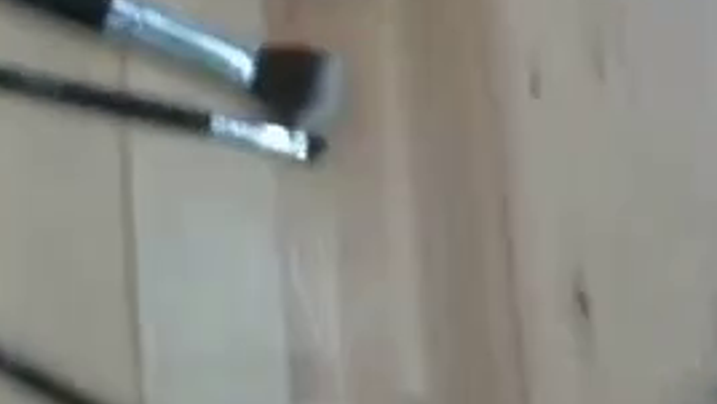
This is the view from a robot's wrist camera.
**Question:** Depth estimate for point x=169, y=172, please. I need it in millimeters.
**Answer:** 260 mm.

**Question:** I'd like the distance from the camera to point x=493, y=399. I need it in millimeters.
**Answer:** 278 mm.

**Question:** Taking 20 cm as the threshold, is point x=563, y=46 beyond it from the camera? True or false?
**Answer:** True.

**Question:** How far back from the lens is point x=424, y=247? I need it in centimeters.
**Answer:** 28 cm.

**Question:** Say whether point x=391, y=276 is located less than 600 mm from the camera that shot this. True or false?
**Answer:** True.

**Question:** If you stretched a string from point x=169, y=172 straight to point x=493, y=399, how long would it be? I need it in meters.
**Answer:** 0.12 m.

